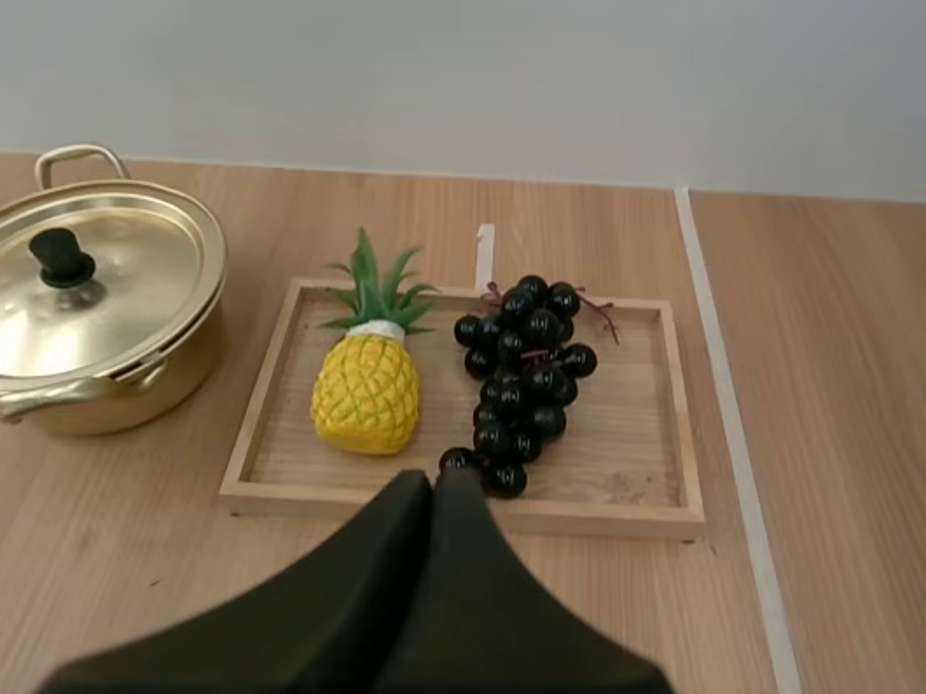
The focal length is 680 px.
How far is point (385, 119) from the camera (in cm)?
54.0
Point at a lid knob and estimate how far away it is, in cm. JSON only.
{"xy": [67, 268], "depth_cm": 37.4}
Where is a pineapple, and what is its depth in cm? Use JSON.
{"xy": [366, 387], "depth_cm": 36.0}
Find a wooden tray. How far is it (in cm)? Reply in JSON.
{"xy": [619, 474], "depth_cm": 39.7}
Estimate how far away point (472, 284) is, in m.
0.500
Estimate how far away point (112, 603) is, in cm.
34.3
